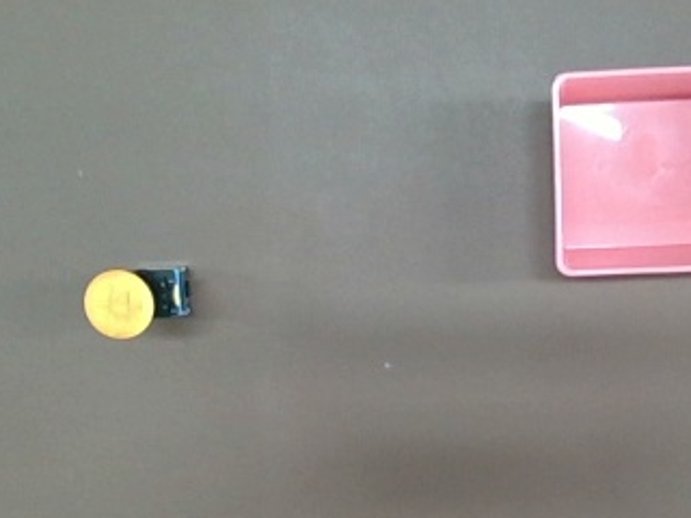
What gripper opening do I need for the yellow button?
It's about 3.9 centimeters across.
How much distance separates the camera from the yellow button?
It's roughly 46.4 centimeters from the lens.
